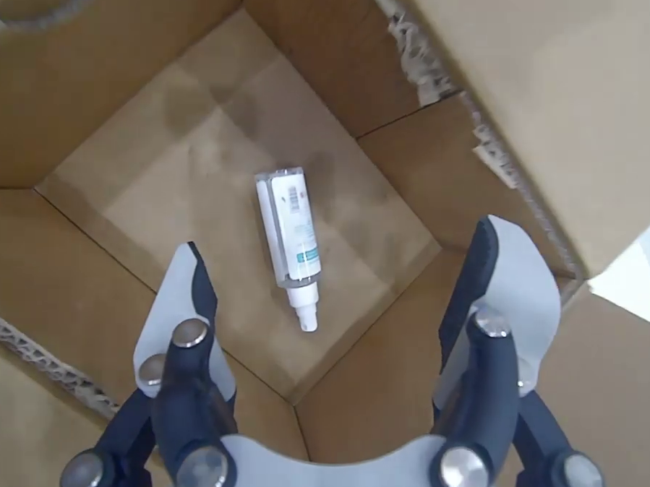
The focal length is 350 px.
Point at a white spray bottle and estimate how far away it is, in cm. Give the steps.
Pixel: (293, 244)
Edge pixels: (278, 170), (308, 332)
Size in pixels = √((308 − 278)² + (332 − 170)²) = 165 px
Physical size ≈ 14.0 cm
Distance from the camera = focal length × physical size / size in pixels = 350 × 14.0 / 165 = 29.7 cm
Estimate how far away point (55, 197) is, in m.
0.257
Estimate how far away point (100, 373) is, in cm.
16.3
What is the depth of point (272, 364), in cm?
32.3
